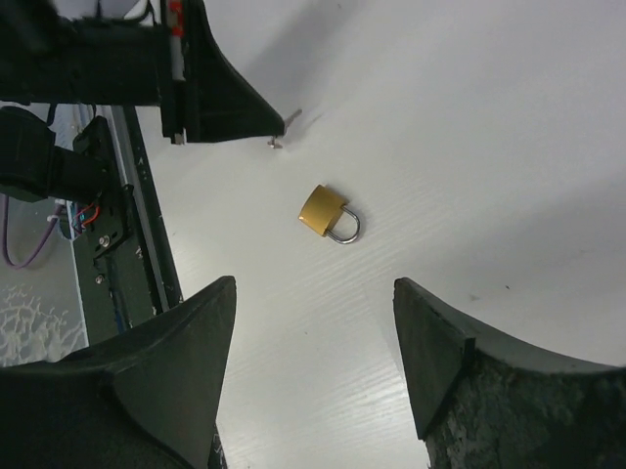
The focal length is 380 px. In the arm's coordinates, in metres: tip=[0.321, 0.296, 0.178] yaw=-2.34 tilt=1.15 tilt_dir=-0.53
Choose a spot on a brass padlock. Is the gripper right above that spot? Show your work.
Brass padlock: pixel (325, 207)
Going straight down, the gripper lands at: (417, 304)
Error right in the picture ~ -0.073 m
Error up in the picture ~ 0.084 m
Picture right, in the arm's axes = (cos(yaw), sin(yaw)) = (cos(-2.34), sin(-2.34)) = (-0.696, -0.718)
Picture up, in the arm's axes = (-sin(yaw), cos(yaw)) = (0.718, -0.696)
Move = error right * picture right + error up * picture up = -0.073 * (-0.696, -0.718) + 0.084 * (0.718, -0.696) = (0.111, -0.006) m
Target = tip + move = (0.321, 0.296) + (0.111, -0.006) = (0.432, 0.290) m
Length of the move = sqrt(0.111**2 + (-0.006)**2) = 0.111 m
Lined up (within 0.02 m)? 0.111 >= 0.02, so no
